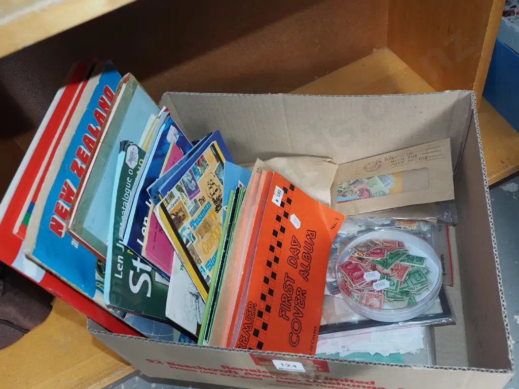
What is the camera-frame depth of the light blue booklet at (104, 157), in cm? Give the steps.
Edge pixels: (140, 84), (82, 244)
Real span across the line of sight: about 21.1 cm
Span in the image = sqrt((140 - 82)^2 + (244 - 84)^2) = 170 px
Focal length: about 480 px
Depth = focal length * real span / span in the image = 480 * 21.1 / 170 = 59.6 cm
